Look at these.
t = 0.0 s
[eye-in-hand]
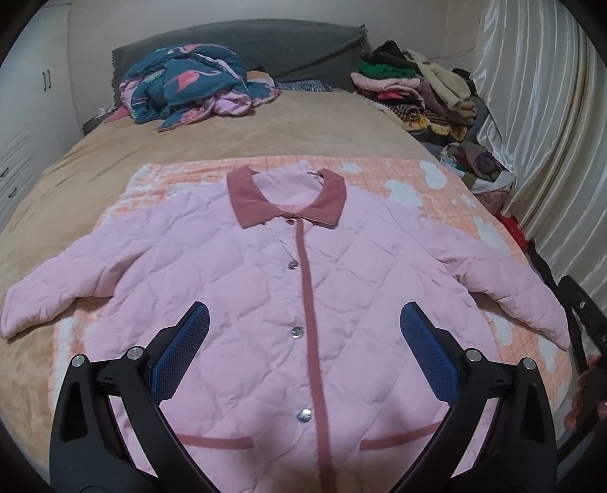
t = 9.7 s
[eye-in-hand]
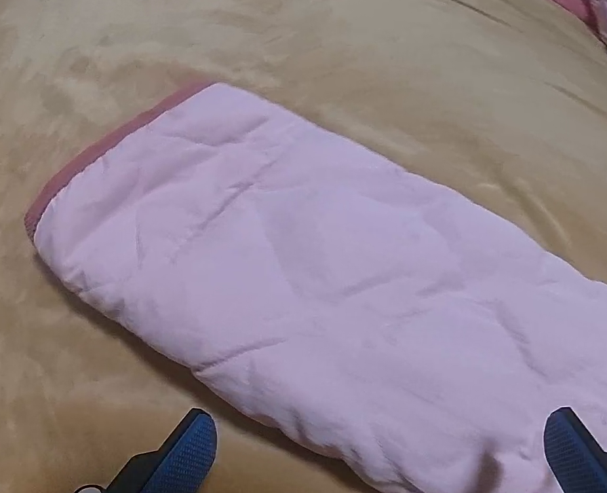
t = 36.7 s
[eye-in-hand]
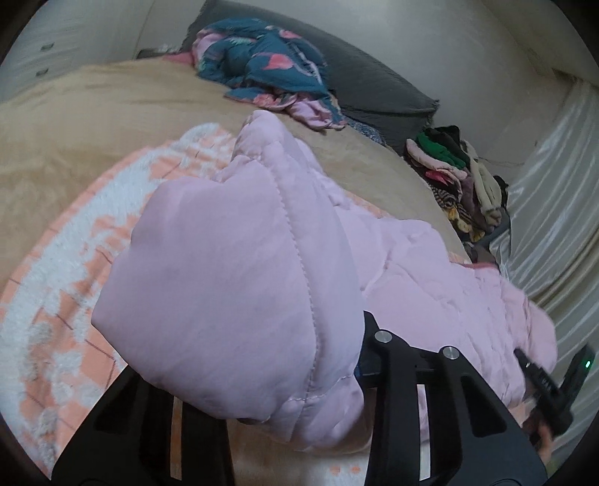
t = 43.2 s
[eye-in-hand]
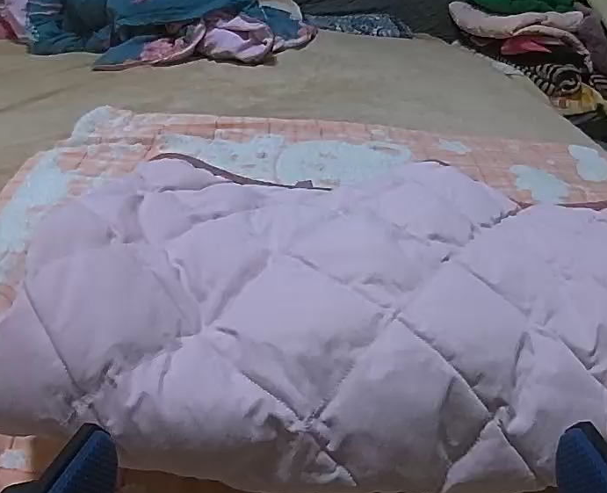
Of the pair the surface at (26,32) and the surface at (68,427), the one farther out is the surface at (26,32).
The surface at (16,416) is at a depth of 227 millimetres.
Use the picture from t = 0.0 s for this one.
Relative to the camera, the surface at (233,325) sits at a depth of 250 millimetres.
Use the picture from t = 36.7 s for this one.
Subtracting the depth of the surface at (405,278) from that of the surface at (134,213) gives 60 millimetres.
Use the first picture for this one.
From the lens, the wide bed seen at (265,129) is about 776 millimetres away.
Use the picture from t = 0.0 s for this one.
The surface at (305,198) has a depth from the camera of 433 millimetres.
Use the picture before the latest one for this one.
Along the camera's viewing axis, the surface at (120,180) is 228 millimetres out.
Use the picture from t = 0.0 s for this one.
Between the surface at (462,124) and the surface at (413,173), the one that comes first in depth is the surface at (413,173).
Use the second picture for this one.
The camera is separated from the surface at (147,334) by 135 millimetres.
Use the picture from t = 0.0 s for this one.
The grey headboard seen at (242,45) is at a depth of 1269 millimetres.
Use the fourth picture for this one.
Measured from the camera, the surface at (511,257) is 334 millimetres away.
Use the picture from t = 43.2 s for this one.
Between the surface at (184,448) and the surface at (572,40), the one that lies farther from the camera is the surface at (572,40).
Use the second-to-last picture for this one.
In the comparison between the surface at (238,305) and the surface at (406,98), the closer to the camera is the surface at (238,305).
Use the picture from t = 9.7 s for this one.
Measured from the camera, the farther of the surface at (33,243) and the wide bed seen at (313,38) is the wide bed seen at (313,38).
